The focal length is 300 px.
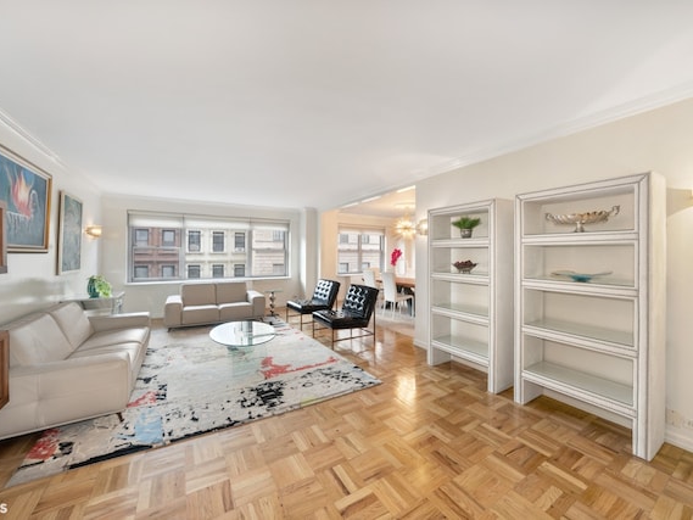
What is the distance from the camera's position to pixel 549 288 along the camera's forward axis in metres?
2.46

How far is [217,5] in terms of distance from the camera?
133 cm

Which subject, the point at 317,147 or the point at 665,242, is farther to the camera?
the point at 317,147

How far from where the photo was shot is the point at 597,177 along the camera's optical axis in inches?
97.4

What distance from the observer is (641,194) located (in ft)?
6.43

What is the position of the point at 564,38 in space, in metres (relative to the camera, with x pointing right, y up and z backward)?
(1.14, 1.16, -1.57)

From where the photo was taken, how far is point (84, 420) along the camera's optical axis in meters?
2.22

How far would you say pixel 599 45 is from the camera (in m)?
1.62

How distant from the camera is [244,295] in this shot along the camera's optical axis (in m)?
5.66

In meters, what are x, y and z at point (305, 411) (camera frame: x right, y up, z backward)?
(-0.35, -1.26, -2.47)

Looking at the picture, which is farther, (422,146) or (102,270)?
(102,270)

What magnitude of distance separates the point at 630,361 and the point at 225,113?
3735 millimetres

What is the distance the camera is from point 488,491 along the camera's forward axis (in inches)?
66.0

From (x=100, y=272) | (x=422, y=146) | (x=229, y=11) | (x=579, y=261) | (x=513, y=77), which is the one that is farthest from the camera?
(x=100, y=272)

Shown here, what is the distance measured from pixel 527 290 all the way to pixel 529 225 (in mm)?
579

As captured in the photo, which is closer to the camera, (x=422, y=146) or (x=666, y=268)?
(x=666, y=268)

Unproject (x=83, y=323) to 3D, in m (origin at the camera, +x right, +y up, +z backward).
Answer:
(-2.88, -0.69, -3.19)

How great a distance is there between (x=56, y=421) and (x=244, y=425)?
1249 mm

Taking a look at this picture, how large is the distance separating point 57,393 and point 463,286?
3797 mm

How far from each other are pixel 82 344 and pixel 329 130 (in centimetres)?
329

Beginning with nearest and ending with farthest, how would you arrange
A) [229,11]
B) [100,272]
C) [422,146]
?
1. [229,11]
2. [422,146]
3. [100,272]

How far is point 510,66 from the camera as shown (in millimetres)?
1799

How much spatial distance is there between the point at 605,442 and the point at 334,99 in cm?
314
